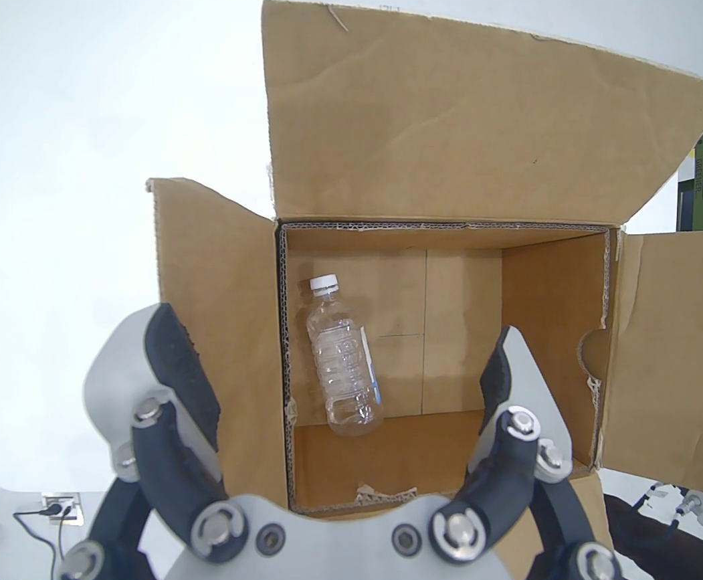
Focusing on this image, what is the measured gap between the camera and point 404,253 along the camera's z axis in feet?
1.367

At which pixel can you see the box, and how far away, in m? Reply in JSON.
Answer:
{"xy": [393, 466], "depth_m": 0.300}

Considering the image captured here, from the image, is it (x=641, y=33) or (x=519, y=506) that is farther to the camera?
(x=641, y=33)

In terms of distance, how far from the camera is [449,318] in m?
0.430

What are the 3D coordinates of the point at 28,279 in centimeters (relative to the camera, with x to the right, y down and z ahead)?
(-36.2, -1.4, 33.0)

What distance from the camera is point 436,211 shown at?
24.4 cm

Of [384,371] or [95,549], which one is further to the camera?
[384,371]

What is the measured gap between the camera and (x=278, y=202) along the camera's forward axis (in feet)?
0.717

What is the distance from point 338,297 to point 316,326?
5.9 centimetres

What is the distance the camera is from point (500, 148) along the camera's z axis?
209mm

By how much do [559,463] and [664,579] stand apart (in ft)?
4.122

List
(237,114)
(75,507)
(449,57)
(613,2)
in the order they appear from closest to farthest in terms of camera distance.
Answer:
(449,57) → (237,114) → (75,507) → (613,2)

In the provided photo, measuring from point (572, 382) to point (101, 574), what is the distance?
0.393 metres

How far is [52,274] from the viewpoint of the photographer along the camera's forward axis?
33.6 centimetres

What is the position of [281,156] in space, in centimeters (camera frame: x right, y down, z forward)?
(-4.1, -7.9, 19.4)

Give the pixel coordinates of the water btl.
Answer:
[345,358]

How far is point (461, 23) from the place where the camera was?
15.5 cm

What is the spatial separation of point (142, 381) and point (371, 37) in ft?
0.569

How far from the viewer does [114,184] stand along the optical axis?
352 millimetres
